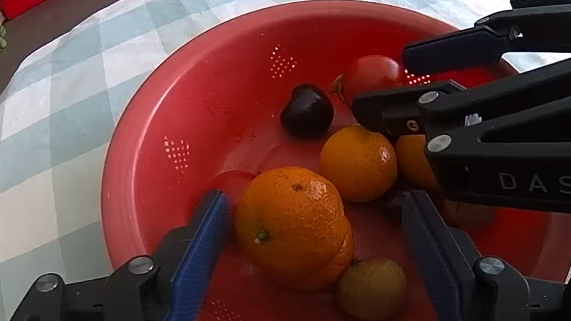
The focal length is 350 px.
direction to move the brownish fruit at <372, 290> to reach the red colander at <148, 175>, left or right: left
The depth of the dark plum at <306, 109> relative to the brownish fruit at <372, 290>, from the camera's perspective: farther.
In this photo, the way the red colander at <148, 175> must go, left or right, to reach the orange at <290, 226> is right.
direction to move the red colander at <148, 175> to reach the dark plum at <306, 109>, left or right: right
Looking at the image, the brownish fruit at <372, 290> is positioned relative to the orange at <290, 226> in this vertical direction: down.
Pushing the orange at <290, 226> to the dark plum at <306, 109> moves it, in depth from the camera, farther
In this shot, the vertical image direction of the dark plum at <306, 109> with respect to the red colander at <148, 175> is up.
